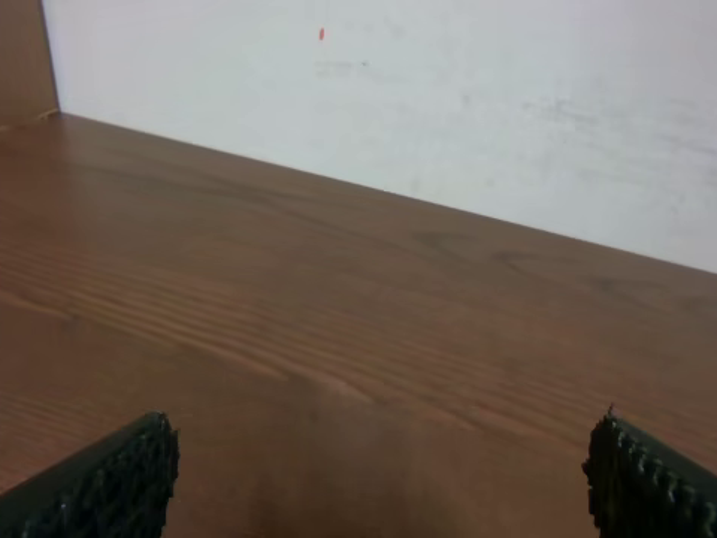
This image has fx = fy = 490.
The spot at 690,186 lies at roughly 0.537 meters from the camera.
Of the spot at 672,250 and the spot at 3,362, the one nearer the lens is the spot at 3,362.
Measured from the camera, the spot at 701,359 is 0.417 meters away.
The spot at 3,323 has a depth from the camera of 0.340 meters.
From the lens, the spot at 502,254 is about 0.530 meters away.
